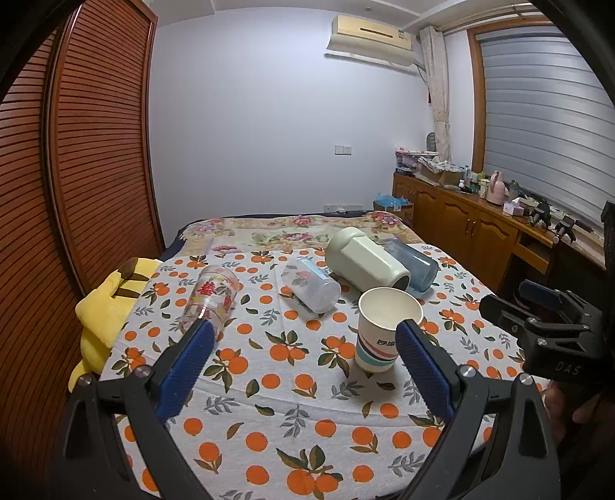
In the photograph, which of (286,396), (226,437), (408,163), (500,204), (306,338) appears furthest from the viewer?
(408,163)

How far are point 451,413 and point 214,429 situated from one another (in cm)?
21.8

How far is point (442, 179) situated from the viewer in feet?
5.343

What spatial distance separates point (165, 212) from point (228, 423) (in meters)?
2.371

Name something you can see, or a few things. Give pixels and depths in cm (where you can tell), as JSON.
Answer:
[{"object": "floral blanket", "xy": [292, 226], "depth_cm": 140.6}, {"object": "yellow plush", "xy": [104, 308]}, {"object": "cream cup", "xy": [365, 261], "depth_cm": 35.5}, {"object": "clear plastic cup", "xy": [311, 284]}, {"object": "cluttered wooden cabinet", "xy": [473, 219], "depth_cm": 132.9}, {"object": "louvred wardrobe", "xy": [77, 153]}]

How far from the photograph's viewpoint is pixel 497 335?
0.906 ft

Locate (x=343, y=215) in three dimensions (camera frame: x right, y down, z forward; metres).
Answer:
(0.263, -0.277, 1.600)

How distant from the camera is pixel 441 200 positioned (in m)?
1.655

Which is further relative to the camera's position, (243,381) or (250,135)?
(250,135)

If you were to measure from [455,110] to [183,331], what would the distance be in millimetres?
2612

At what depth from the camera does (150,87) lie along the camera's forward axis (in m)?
1.421

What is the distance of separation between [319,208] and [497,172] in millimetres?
1705

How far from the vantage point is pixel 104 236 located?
66.5 centimetres

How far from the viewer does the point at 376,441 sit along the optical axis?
0.168 metres

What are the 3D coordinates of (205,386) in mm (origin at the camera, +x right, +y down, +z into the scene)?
(-112, 147, 218)

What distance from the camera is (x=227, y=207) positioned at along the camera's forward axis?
7.144 feet

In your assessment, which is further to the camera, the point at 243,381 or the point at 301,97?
the point at 301,97

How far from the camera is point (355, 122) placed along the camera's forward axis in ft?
6.609
